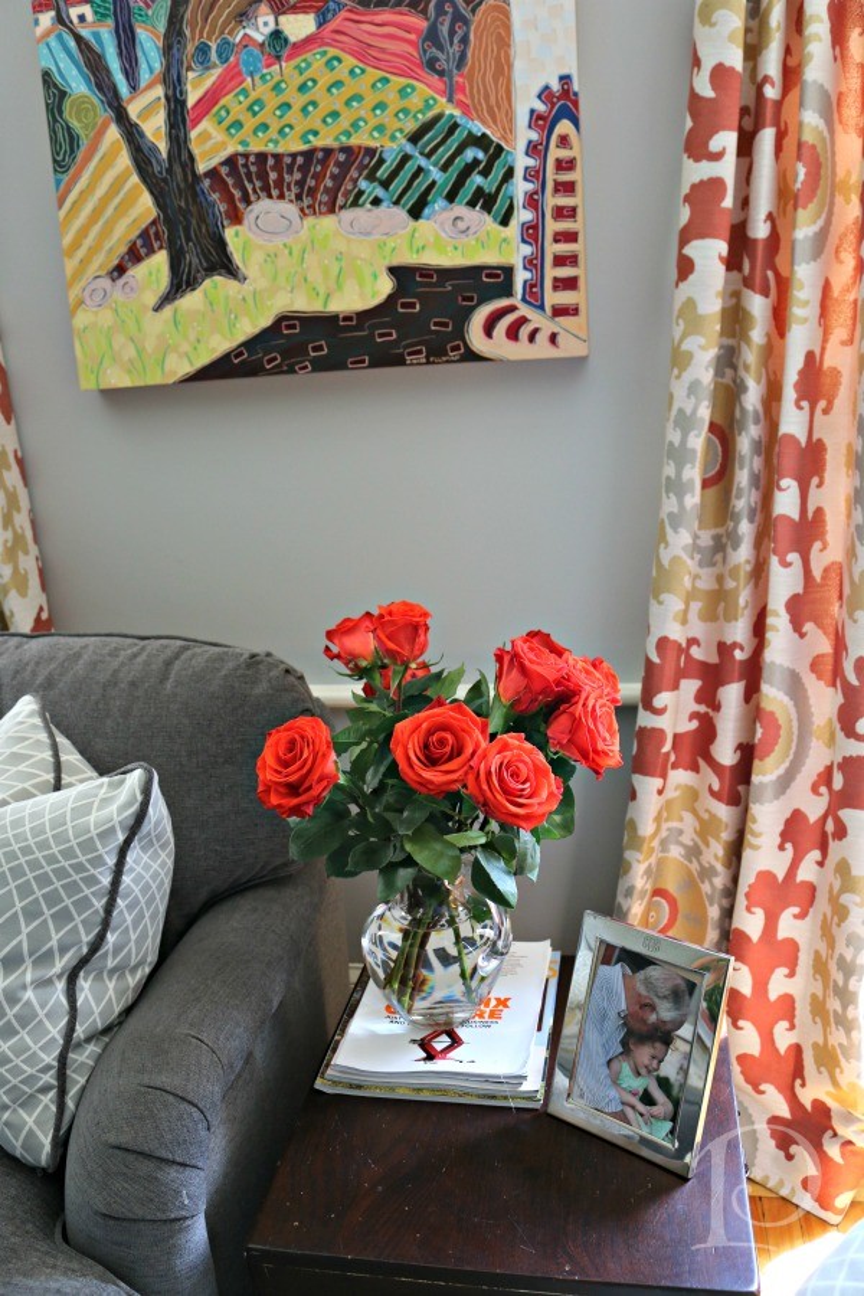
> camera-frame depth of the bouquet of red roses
Around 4.4 ft.
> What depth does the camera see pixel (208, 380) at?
Around 6.6 ft.
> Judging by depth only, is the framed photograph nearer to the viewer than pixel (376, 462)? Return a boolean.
True
